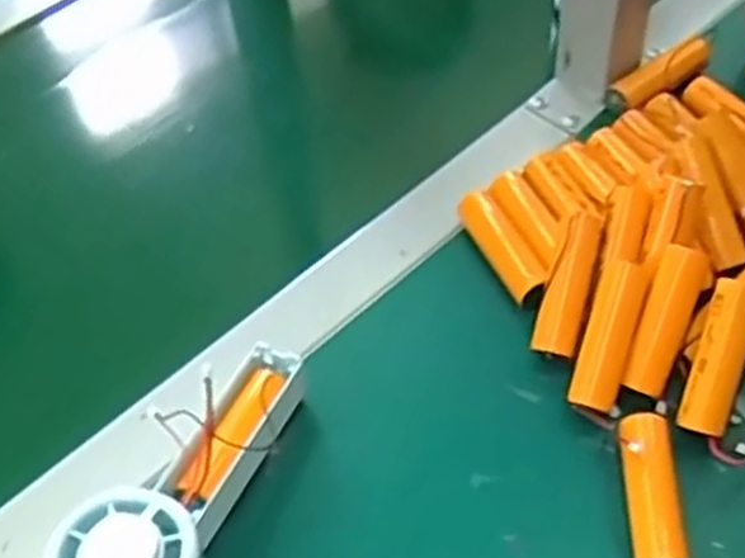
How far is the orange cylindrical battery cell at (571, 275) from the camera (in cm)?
48.1
